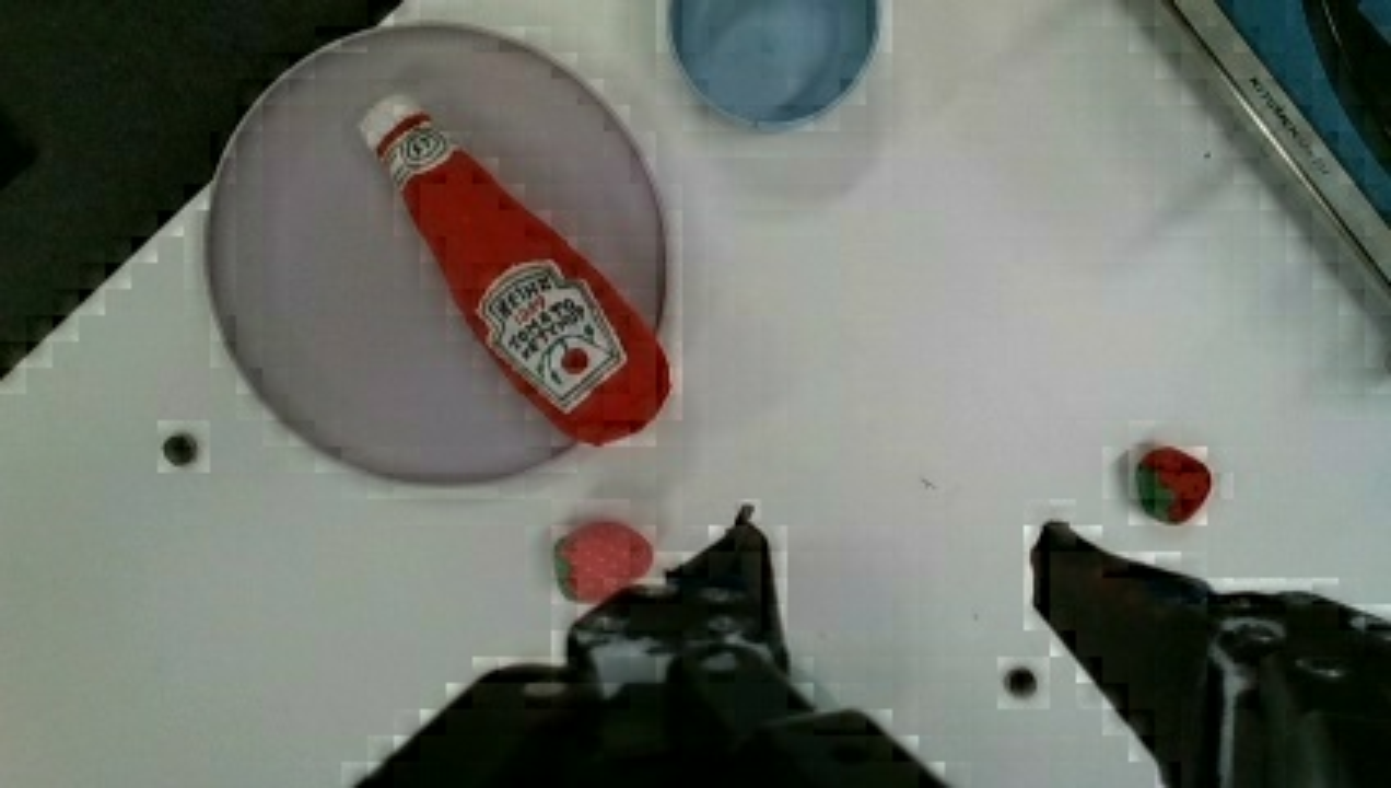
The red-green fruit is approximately 1.5 in in width.
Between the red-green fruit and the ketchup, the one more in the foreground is the ketchup.
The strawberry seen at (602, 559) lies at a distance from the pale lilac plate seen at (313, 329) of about 7.7 in.
